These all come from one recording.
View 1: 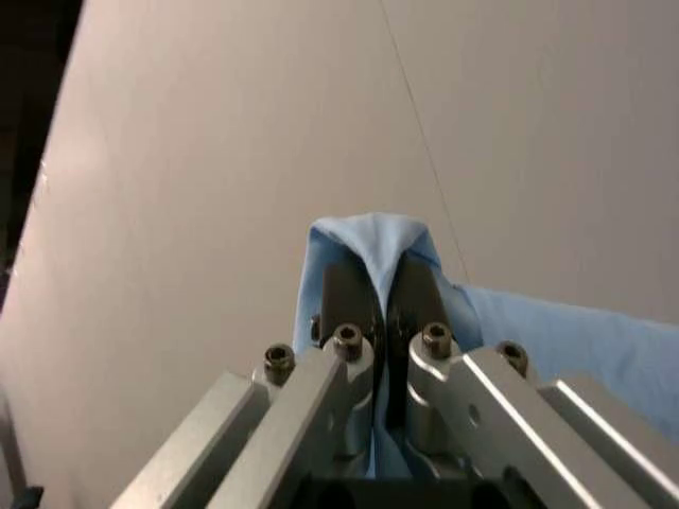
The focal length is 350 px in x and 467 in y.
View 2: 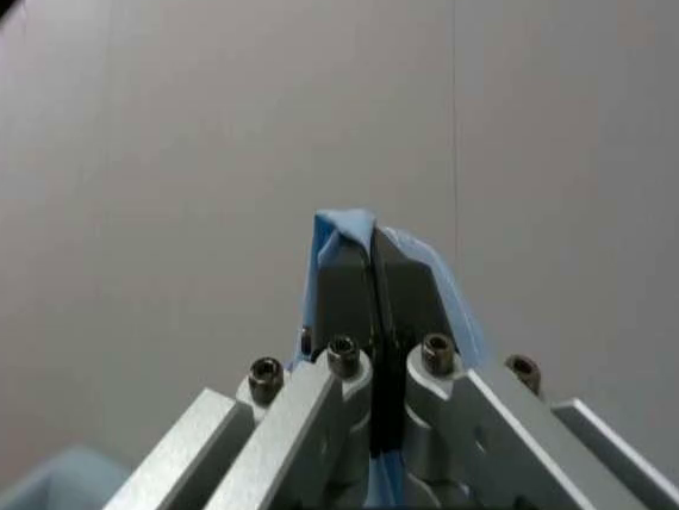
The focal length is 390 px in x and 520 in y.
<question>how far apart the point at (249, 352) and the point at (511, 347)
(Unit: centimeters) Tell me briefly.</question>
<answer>Approximately 52.0 centimeters.</answer>
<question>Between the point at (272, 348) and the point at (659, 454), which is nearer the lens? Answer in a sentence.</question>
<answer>The nearer one is the point at (659, 454).</answer>
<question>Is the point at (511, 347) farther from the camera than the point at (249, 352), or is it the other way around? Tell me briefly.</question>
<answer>The point at (249, 352).</answer>
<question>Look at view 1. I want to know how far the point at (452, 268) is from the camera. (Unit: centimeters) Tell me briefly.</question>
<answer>Maybe 54.8 centimeters.</answer>
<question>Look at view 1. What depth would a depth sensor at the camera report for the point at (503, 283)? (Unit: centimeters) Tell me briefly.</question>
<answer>Roughly 50.2 centimeters.</answer>
